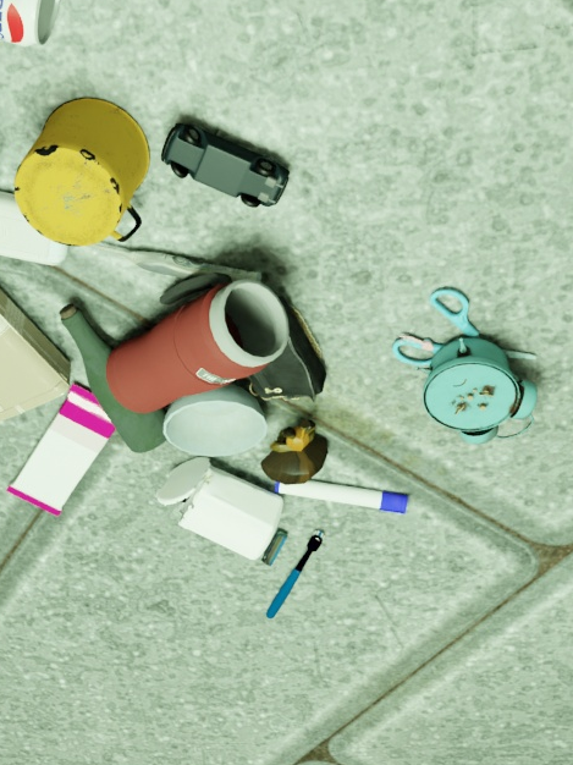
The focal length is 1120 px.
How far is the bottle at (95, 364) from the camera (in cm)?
114.6
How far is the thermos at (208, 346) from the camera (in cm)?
105.3
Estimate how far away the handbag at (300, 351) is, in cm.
109.1
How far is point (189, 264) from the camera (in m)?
1.056
